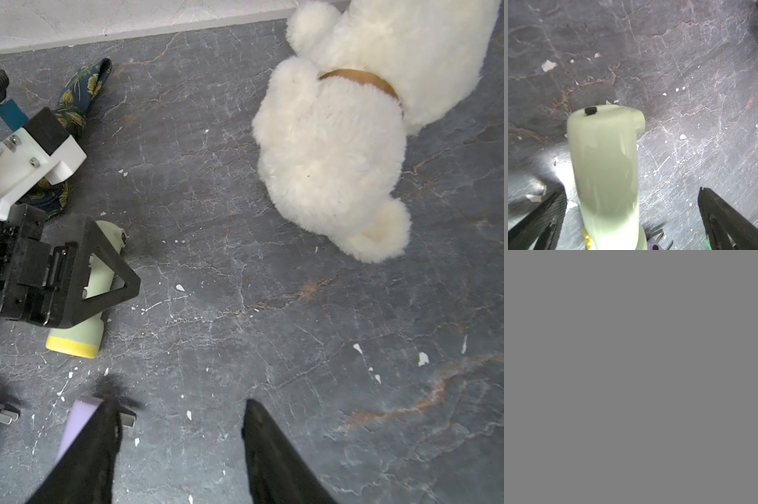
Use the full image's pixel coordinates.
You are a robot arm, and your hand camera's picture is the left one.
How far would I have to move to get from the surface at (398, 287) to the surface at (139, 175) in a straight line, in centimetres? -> 27.5 cm
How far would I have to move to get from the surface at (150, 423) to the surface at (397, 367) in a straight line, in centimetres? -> 20.8 cm
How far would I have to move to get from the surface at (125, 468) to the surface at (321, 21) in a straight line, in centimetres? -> 41.9 cm
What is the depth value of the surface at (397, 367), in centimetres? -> 26.2 cm
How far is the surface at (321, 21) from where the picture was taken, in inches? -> 11.6 in
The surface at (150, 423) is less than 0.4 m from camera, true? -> Yes
